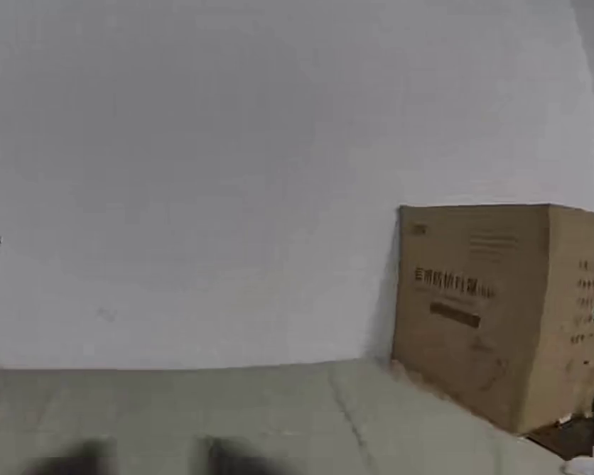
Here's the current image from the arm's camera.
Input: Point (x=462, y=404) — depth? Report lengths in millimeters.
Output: 952 mm.
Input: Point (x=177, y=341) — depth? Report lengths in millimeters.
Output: 1098 mm.
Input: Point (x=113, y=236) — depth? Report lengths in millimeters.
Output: 1028 mm.
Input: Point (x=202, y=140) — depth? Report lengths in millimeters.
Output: 1104 mm.
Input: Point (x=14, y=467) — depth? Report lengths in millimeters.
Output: 482 mm.
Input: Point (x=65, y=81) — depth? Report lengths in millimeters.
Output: 962 mm.
